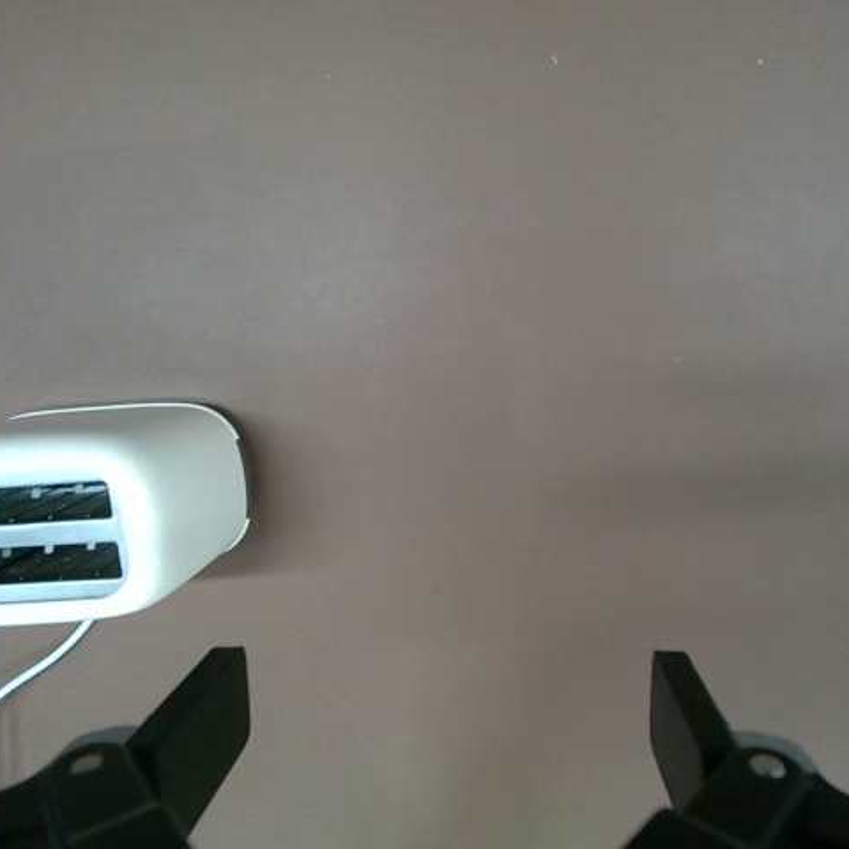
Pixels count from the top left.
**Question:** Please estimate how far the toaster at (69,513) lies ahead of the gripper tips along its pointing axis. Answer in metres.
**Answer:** Approx. 0.304 metres.

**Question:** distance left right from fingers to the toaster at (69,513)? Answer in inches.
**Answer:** It's 11.1 inches to the left.

